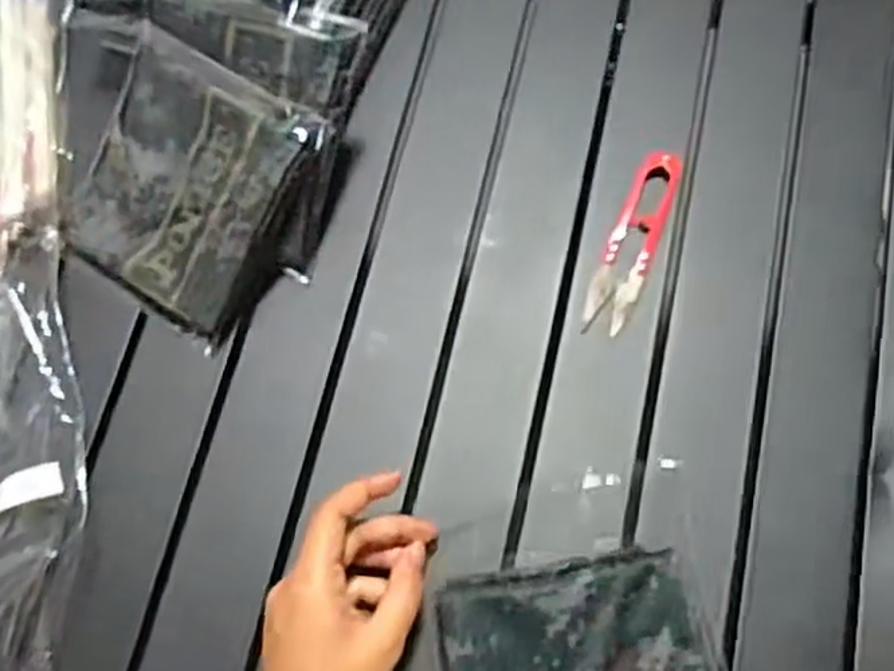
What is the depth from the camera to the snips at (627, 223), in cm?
50.3
